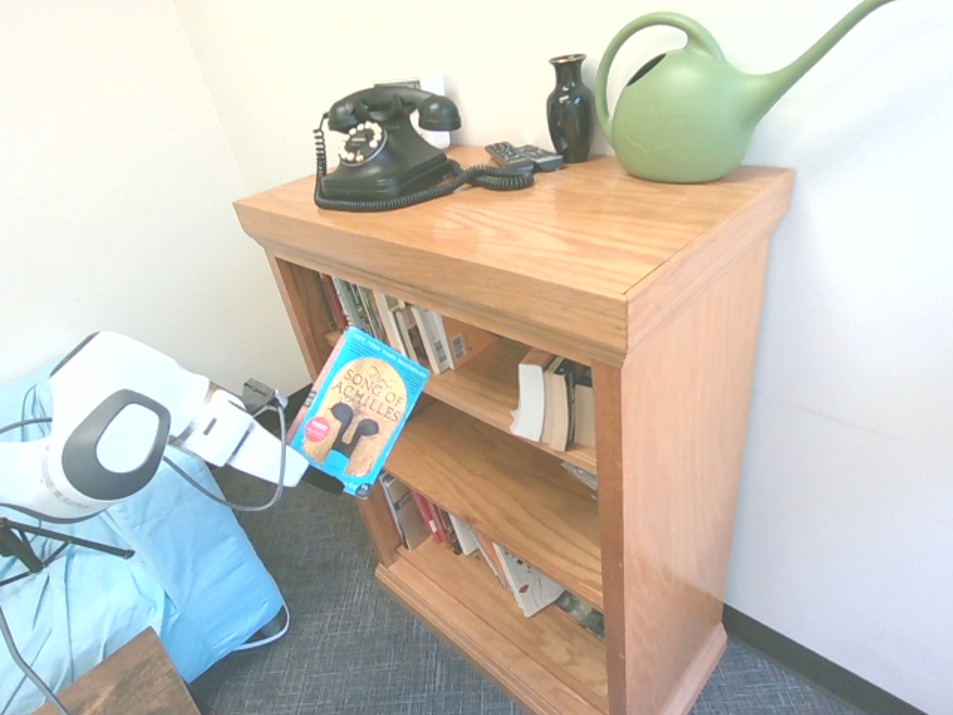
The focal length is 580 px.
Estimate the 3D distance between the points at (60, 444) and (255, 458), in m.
0.177
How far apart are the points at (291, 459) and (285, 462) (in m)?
0.007
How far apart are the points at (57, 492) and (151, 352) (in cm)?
16.2
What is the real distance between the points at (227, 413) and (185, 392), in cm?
5.2
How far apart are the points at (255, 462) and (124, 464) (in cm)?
12.3
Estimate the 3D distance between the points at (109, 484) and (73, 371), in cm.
12.0
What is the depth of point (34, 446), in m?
0.618
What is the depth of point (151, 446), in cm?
58.3
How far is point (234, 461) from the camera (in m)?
0.631
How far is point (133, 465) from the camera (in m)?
0.568
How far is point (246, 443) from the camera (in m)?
0.636
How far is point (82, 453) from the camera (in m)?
0.542
